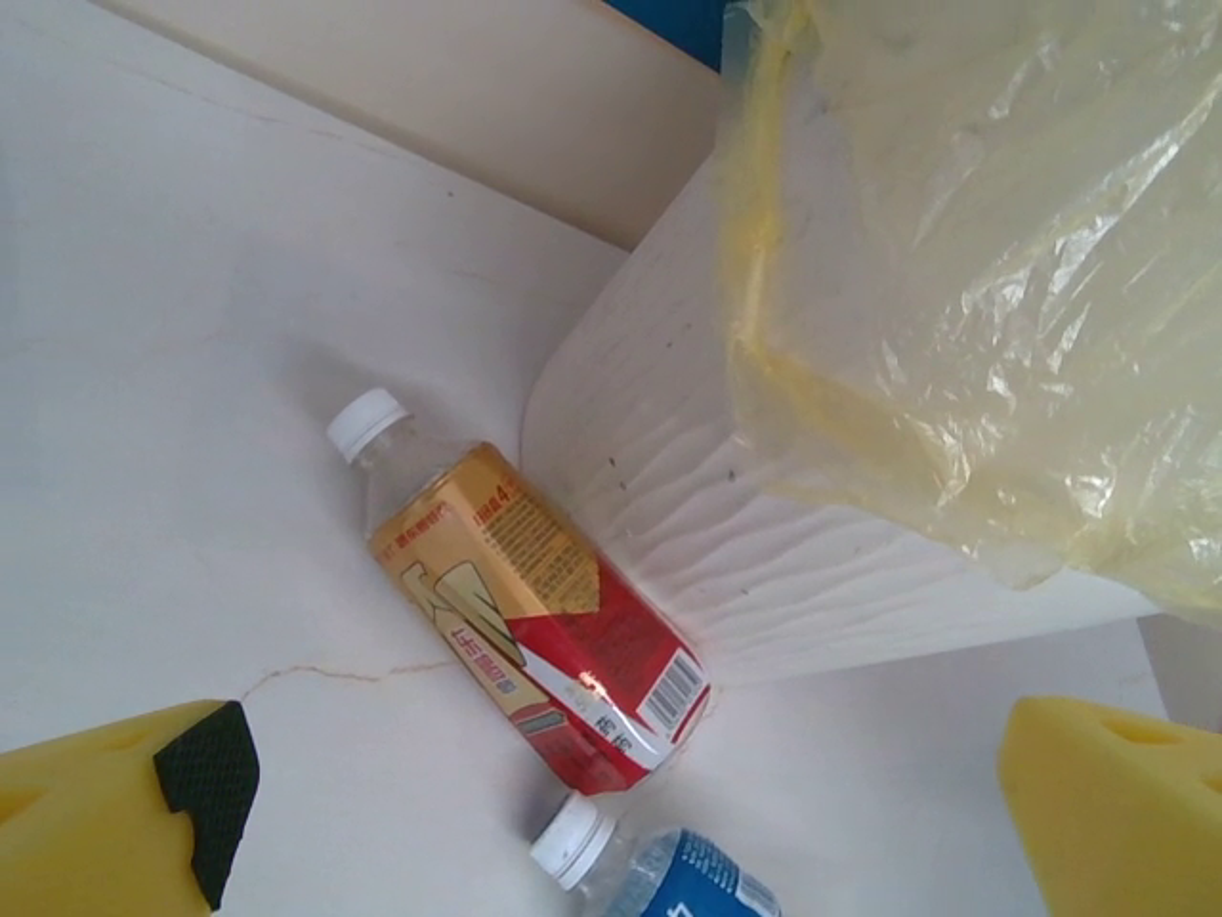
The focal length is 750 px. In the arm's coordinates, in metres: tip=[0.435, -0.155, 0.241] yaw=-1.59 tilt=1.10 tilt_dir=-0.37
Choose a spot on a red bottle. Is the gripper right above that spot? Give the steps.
Red bottle: at (526, 612)
Spot straight below the gripper: (262, 846)
Error right in the picture ≈ 0.062 m
Error up in the picture ≈ 0.075 m
Picture right, in the arm's axes = (cos(yaw), sin(yaw)) = (cos(-1.59), sin(-1.59)) = (-0.019, -1.000)
Picture up, in the arm's axes = (-sin(yaw), cos(yaw)) = (1.000, -0.019)
Move = error right × picture right + error up × picture up = 0.062 × (-0.019, -1.000) + 0.075 × (1.000, -0.019) = (0.074, -0.063) m
New position = tip + move = (0.435, -0.155) + (0.074, -0.063) = (0.509, -0.218) m
Length of the move = √(0.074² + (-0.063)²) = 0.097 m
Lined up (within 0.02 m)? 0.097 ≥ 0.02, so no
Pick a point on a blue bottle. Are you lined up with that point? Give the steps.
Blue bottle: at (659, 875)
Spot straight below the gripper: (262, 846)
Error right in the picture ≈ 0.126 m
Error up in the picture ≈ -0.008 m
Picture right, in the arm's axes = (cos(yaw), sin(yaw)) = (cos(-1.59), sin(-1.59)) = (-0.019, -1.000)
Picture up, in the arm's axes = (-sin(yaw), cos(yaw)) = (1.000, -0.019)
Move = error right × picture right + error up × picture up = 0.126 × (-0.019, -1.000) + (-0.008) × (1.000, -0.019) = (-0.010, -0.126) m
New position = tip + move = (0.435, -0.155) + (-0.010, -0.126) = (0.425, -0.281) m
Length of the move = √((-0.010)² + (-0.126)²) = 0.126 m
Lined up (within 0.02 m)? 0.126 ≥ 0.02, so no
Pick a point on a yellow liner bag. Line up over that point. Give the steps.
Yellow liner bag: at (993, 287)
Spot straight below the gripper: (262, 846)
Error right in the picture ≈ 0.076 m
Error up in the picture ≈ 0.093 m
Picture right, in the arm's axes = (cos(yaw), sin(yaw)) = (cos(-1.59), sin(-1.59)) = (-0.019, -1.000)
Picture up, in the arm's axes = (-sin(yaw), cos(yaw)) = (1.000, -0.019)
Move = error right × picture right + error up × picture up = 0.076 × (-0.019, -1.000) + 0.093 × (1.000, -0.019) = (0.092, -0.078) m
New position = tip + move = (0.435, -0.155) + (0.092, -0.078) = (0.527, -0.233) m
Length of the move = √(0.092² + (-0.078)²) = 0.121 m
Lined up before the move (within 0.02 m)? 0.121 ≥ 0.02, so no
